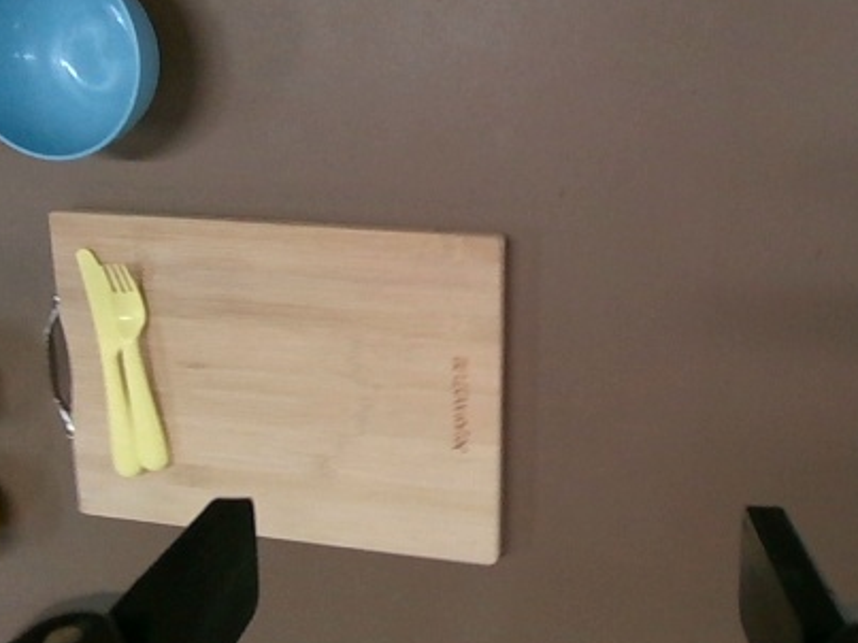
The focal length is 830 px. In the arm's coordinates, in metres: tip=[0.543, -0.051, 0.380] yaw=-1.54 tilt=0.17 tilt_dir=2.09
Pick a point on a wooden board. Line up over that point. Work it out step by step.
Wooden board: at (324, 360)
Going straight down, the gripper lands at: (623, 237)
Gap right in the picture ≈ -0.208 m
Gap up in the picture ≈ -0.088 m
Picture right, in the arm's axes = (cos(yaw), sin(yaw)) = (cos(-1.54), sin(-1.54)) = (0.031, -1.000)
Picture up, in the arm's axes = (-sin(yaw), cos(yaw)) = (1.000, 0.031)
Move = gap right × picture right + gap up × picture up = -0.208 × (0.031, -1.000) + (-0.088) × (1.000, 0.031) = (-0.094, 0.205) m
Target = tip + move = (0.543, -0.051) + (-0.094, 0.205) = (0.449, 0.154) m
Length of the move = √((-0.094)² + 0.205²) = 0.226 m
Lined up before the move (within 0.02 m)? 0.226 ≥ 0.02, so no
